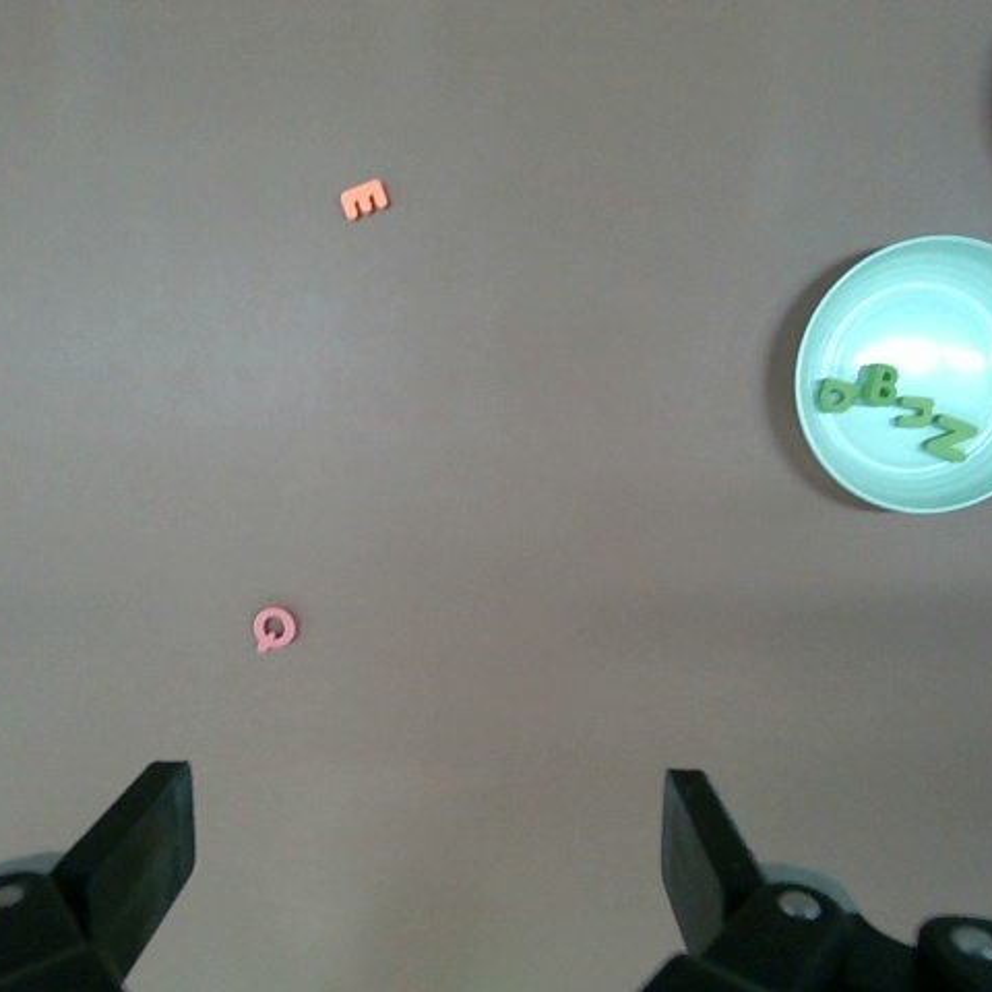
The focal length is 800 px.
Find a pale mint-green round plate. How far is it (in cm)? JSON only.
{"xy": [939, 342], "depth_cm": 59.3}
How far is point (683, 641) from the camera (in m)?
0.631
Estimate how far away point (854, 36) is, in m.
0.573
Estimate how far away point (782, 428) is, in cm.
60.8
